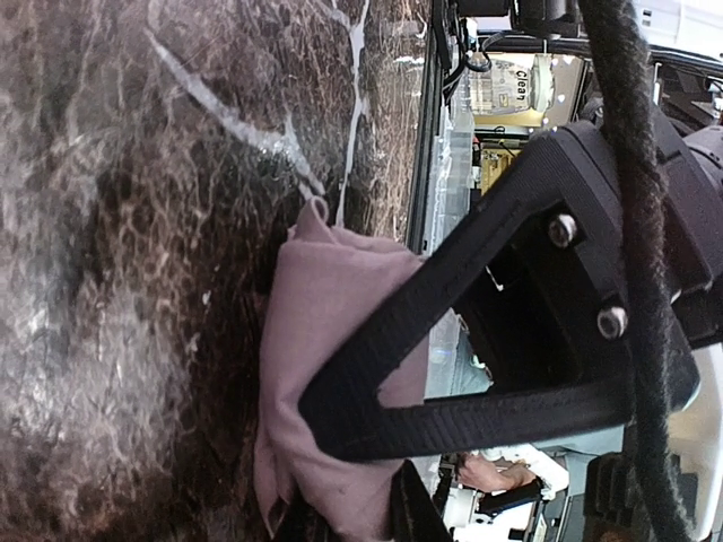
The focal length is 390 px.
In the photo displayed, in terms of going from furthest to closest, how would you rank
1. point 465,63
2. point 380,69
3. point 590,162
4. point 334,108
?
point 465,63 → point 380,69 → point 334,108 → point 590,162

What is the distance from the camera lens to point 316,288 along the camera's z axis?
8.0 centimetres

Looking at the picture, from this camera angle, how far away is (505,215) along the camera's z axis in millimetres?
75

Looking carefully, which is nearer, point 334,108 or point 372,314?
point 372,314

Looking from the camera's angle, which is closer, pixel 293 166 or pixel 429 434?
pixel 429 434

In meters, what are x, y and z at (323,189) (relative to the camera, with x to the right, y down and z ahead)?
(-0.008, -0.024, 0.112)

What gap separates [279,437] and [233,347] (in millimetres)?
21

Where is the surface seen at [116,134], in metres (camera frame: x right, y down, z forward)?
(-0.033, -0.019, 0.045)

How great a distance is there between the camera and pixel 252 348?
83mm

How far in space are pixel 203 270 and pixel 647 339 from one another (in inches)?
3.19

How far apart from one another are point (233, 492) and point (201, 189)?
6.6 cm

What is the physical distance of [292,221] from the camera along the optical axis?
3.78 inches

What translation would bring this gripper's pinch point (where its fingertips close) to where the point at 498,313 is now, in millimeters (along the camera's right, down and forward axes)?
(42, -42, 19)

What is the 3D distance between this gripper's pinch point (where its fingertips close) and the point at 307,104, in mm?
100

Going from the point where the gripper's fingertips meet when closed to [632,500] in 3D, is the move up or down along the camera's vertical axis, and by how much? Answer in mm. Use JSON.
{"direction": "down", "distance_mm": 17}

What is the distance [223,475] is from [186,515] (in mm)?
13

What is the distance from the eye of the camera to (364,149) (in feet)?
0.467

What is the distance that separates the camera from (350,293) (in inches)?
3.12

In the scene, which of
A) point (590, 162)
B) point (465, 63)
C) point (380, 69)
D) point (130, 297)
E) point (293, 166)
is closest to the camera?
point (130, 297)

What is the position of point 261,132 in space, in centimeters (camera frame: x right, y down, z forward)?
(-2.0, -3.0, 7.9)

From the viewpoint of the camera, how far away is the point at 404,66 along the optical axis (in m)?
0.197

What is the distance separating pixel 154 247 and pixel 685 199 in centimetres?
10.8

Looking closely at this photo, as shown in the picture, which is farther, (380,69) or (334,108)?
(380,69)

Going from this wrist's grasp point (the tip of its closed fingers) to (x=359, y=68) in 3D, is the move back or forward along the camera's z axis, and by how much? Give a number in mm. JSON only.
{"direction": "forward", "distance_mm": 39}

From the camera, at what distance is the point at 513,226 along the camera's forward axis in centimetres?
7.5

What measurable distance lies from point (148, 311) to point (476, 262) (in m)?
0.061

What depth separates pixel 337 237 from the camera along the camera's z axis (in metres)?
0.092
